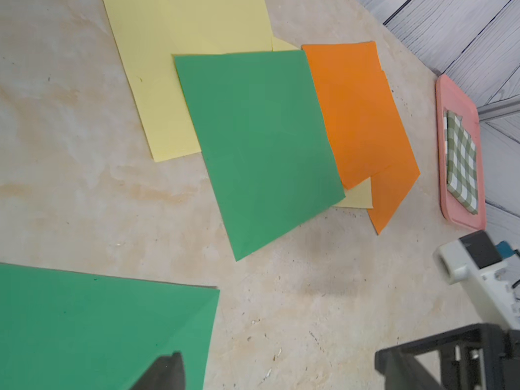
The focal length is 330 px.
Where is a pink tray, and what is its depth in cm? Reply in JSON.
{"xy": [451, 98], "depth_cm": 73.2}
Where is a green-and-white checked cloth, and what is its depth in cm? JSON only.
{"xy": [460, 145], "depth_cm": 71.8}
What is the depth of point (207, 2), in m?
0.342
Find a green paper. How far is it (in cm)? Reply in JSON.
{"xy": [253, 104], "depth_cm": 36.5}
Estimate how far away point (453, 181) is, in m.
0.661
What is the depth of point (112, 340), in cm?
24.1
